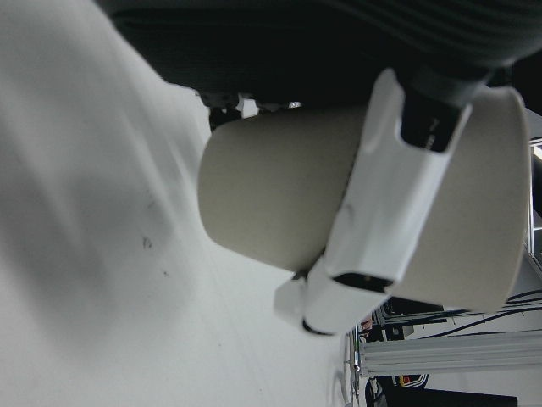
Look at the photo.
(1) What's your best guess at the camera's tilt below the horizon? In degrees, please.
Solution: roughly 17°
